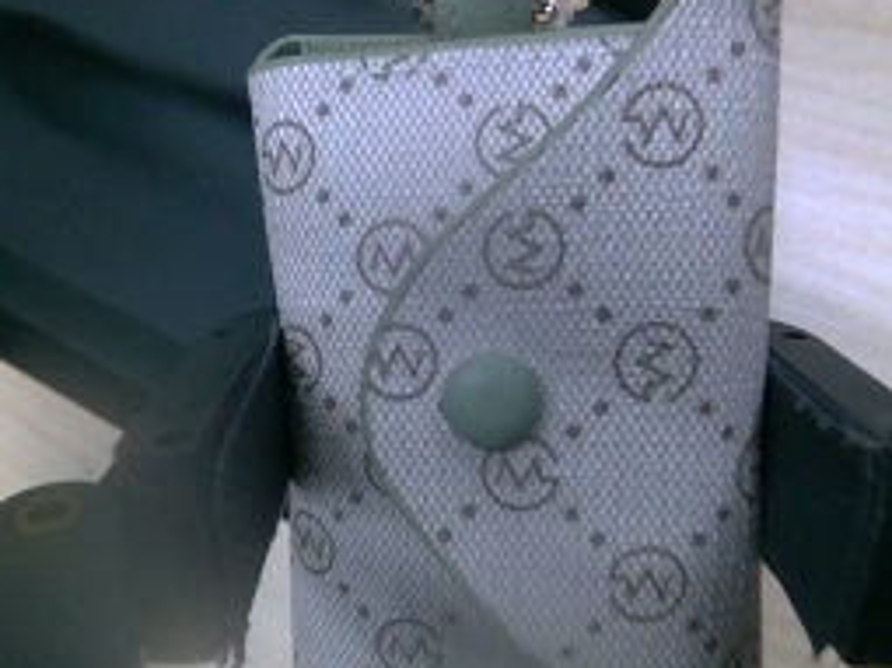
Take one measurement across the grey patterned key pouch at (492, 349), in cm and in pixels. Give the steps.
Actual span ≈ 5.1 cm
Endpoints: (288, 349), (764, 349)
Span in the image = 764 - 288 = 476 px
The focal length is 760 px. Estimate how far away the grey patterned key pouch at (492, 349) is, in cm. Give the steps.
Distance from the camera = focal length × actual span / span in the image = 760 × 5.1 / 476 = 8.1 cm
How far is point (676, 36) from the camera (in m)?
0.070
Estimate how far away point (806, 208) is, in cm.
17.6
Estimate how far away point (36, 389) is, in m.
0.239
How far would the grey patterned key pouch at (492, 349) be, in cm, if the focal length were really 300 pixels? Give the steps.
Distance from the camera = focal length × actual span / span in the image = 300 × 5.1 / 476 = 3.2 cm
